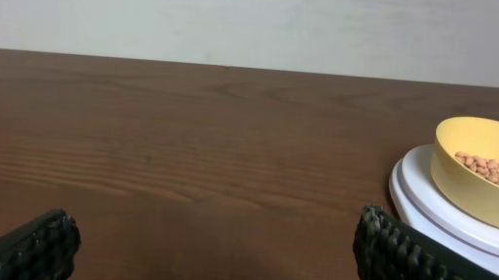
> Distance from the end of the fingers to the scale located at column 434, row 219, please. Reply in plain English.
The scale located at column 434, row 219 is located 10.9 in from the end effector's fingertips.
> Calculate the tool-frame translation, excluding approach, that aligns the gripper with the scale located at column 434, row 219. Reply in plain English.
The in-plane displacement from the gripper axis to the scale located at column 434, row 219 amounts to 7.6 in right and 5.3 in down.
